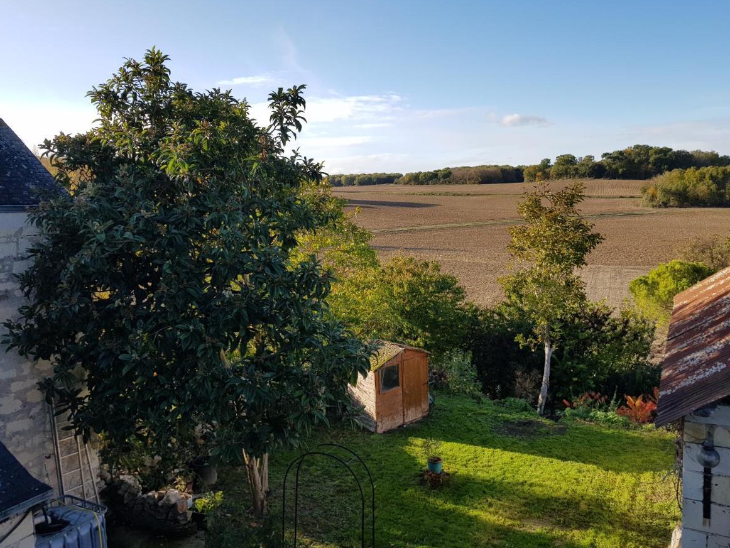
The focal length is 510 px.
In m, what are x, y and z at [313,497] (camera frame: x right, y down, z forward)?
(-1.01, 4.41, 10.10)

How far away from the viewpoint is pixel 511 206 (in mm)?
60008

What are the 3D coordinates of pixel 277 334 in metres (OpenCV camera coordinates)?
(-1.16, 0.81, 6.83)

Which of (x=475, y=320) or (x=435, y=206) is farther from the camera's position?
(x=435, y=206)

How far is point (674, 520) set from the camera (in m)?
9.22

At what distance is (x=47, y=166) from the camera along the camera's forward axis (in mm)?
13225

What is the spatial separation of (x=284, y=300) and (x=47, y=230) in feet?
11.3

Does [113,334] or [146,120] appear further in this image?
[146,120]

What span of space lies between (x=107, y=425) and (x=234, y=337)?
2150 millimetres

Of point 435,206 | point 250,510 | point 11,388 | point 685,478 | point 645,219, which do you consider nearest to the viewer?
point 685,478

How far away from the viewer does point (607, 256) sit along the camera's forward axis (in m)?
37.9

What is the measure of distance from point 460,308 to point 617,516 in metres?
9.27

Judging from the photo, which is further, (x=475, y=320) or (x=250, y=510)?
(x=475, y=320)

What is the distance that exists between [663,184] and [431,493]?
5653 centimetres

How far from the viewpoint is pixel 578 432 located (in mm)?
13417

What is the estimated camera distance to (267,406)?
7081 mm

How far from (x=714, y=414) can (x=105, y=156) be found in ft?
29.5

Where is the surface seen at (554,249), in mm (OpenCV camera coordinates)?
(5240, -667, 14183)

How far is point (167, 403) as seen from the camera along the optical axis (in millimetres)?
6227

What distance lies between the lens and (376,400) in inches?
514

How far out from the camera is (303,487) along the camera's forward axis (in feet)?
34.4

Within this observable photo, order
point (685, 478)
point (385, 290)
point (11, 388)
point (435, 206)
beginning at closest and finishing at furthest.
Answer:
point (685, 478)
point (11, 388)
point (385, 290)
point (435, 206)

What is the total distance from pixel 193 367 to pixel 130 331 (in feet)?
2.98
